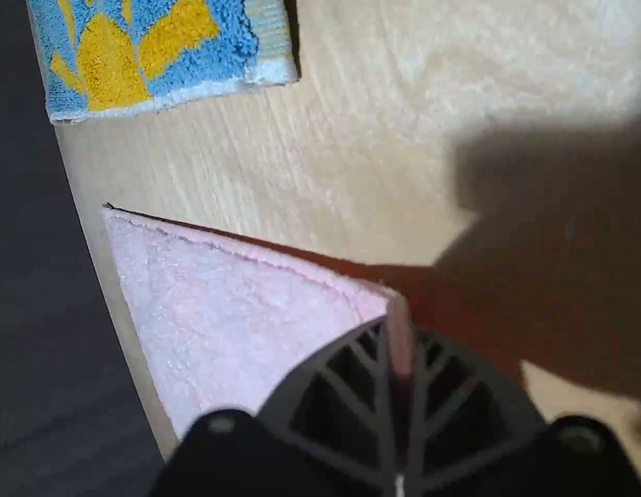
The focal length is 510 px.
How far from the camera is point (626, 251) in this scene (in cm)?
8.2

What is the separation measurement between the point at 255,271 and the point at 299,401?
10.9cm

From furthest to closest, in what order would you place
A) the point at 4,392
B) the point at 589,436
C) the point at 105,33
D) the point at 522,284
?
the point at 4,392
the point at 105,33
the point at 522,284
the point at 589,436

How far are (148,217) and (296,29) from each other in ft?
0.599

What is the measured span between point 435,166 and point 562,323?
0.141 ft

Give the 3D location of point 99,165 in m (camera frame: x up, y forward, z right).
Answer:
(0.054, 0.348, -0.149)

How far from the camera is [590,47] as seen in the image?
74 millimetres

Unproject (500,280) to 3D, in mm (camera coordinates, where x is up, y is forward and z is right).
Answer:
(-8, 108, 39)

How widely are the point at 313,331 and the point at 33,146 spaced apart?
92.4cm

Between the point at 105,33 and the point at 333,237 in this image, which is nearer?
the point at 333,237

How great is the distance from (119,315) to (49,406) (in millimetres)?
690

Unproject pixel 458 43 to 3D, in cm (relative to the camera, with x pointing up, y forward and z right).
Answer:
(4.0, 9.4, 2.7)

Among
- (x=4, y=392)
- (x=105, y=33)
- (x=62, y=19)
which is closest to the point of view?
(x=105, y=33)

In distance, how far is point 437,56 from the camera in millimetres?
100

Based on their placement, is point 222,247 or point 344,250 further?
point 222,247

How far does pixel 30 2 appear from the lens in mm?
323

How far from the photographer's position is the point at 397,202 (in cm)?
12.5

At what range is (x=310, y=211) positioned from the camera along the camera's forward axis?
0.159 meters

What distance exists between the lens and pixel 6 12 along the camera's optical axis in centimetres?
83.0

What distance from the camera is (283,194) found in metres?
0.168

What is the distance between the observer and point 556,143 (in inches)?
3.36

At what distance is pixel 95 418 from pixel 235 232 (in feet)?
3.286

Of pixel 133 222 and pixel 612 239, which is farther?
pixel 133 222
